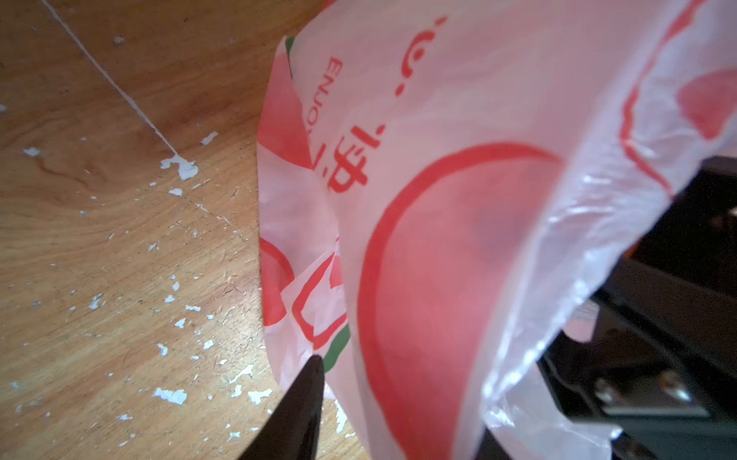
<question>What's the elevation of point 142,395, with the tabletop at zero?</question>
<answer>About 0.0 centimeters.</answer>
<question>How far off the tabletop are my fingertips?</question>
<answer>About 11.4 centimeters.</answer>
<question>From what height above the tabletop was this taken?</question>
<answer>About 18.4 centimeters.</answer>
